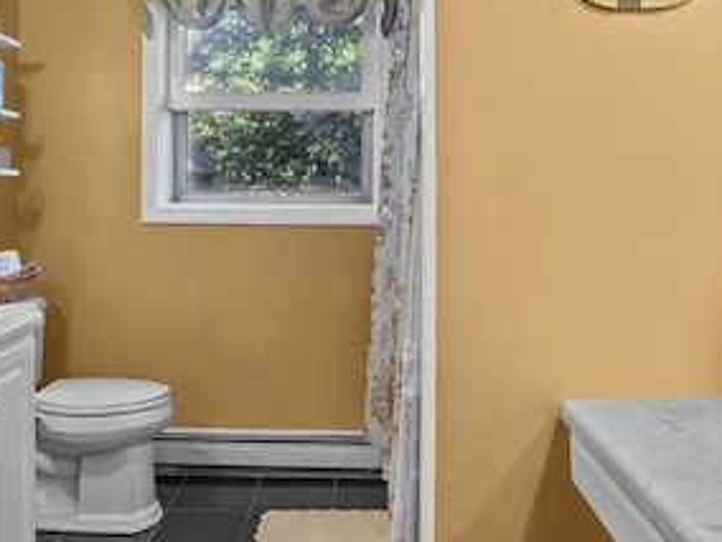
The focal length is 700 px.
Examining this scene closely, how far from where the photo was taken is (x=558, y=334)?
152cm

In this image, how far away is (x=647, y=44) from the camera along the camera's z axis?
1.44 m

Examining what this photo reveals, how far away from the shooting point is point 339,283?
320cm

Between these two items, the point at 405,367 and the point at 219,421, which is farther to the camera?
the point at 219,421

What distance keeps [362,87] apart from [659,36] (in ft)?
6.26

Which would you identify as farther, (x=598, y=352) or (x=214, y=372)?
(x=214, y=372)

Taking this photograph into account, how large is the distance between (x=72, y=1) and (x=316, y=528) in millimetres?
2463

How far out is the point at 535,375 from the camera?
154 centimetres

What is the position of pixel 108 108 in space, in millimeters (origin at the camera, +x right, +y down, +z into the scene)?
(-1156, -749, 3121)

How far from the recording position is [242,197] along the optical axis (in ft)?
10.9

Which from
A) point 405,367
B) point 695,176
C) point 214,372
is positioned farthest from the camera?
point 214,372

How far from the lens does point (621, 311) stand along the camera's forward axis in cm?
152

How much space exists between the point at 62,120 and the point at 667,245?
2665 mm

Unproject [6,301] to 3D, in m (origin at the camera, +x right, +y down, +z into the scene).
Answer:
(-1.35, 0.10, 2.71)

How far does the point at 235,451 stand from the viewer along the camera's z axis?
328cm

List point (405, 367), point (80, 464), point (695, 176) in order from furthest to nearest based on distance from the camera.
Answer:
point (80, 464) > point (405, 367) > point (695, 176)

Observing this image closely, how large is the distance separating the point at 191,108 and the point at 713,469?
2656 millimetres

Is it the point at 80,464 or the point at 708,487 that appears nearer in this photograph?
the point at 708,487

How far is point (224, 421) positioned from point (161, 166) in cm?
118

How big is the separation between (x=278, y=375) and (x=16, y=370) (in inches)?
52.9

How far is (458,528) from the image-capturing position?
5.21 ft

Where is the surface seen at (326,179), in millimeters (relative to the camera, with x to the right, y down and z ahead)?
(-164, -443, 3289)

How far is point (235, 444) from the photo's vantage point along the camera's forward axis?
3277 millimetres
